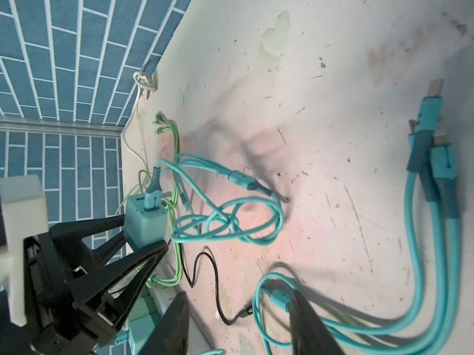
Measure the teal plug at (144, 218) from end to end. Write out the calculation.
Actual size ≈ 4.4 cm
Opposite edges: (139, 194), (150, 243)
Apparent size = √((150 − 139)² + (243 − 194)²) = 50 px
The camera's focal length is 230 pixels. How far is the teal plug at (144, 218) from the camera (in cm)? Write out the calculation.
Distance from the camera = focal length × actual size / apparent size = 230 × 4.4 / 50 = 20.2 cm
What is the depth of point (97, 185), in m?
0.781
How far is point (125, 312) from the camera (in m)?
0.203
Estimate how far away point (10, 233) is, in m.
0.139
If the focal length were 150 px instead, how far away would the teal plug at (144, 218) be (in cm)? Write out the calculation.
Distance from the camera = focal length × actual size / apparent size = 150 × 4.4 / 50 = 13.2 cm
